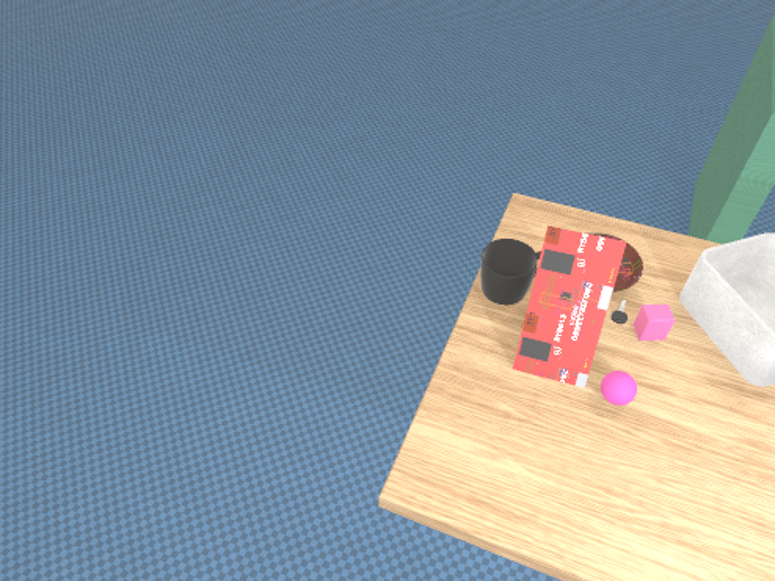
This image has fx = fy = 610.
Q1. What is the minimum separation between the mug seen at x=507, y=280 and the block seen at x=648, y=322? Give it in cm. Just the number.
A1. 12.7

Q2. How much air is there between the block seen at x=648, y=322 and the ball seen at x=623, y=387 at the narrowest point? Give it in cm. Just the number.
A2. 7.6

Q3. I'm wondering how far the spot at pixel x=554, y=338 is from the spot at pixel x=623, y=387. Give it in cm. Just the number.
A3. 9.3

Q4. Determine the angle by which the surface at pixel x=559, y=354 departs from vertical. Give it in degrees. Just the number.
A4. 34

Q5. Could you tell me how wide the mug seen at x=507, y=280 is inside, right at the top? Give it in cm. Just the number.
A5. 6.7

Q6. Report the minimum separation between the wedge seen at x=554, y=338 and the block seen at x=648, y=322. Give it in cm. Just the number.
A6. 5.0

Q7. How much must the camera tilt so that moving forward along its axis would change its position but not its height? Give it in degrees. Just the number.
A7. 48

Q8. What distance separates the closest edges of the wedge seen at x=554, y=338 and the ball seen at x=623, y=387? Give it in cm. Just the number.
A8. 1.7

